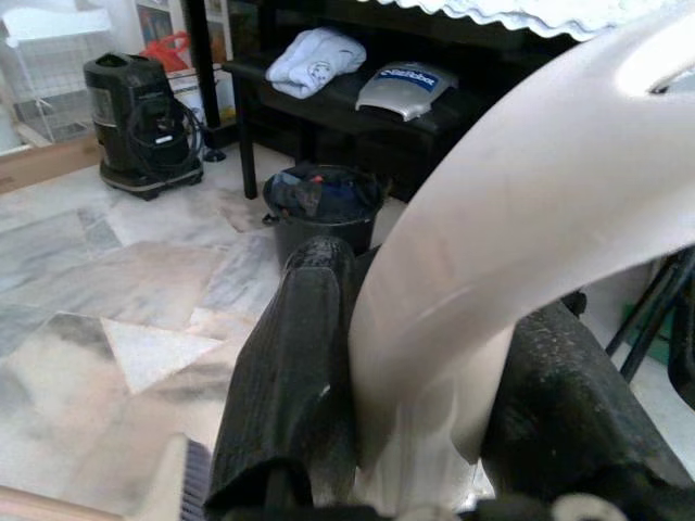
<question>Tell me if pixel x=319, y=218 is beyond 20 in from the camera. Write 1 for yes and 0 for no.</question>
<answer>1</answer>
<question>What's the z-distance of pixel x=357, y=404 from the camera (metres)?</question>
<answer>Close to 0.064 m.</answer>
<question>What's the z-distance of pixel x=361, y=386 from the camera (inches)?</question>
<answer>It's about 2.5 in away.</answer>
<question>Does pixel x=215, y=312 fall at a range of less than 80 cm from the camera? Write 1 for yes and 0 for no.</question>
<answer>0</answer>
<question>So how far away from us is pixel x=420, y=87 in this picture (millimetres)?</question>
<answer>966 mm.</answer>
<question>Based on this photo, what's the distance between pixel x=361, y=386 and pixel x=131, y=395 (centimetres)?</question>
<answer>Best guess: 96.2 cm.</answer>
